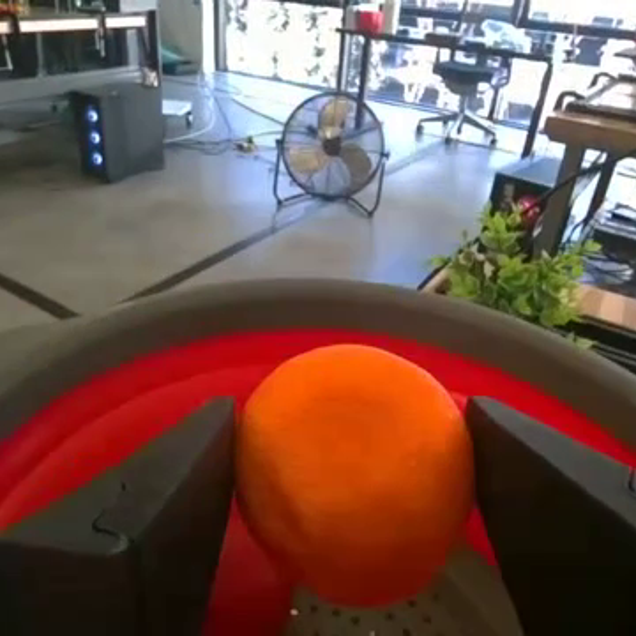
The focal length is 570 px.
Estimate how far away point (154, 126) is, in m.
3.347
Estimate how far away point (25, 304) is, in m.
2.067
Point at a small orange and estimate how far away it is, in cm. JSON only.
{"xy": [352, 435], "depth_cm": 9.1}
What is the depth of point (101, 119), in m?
3.051
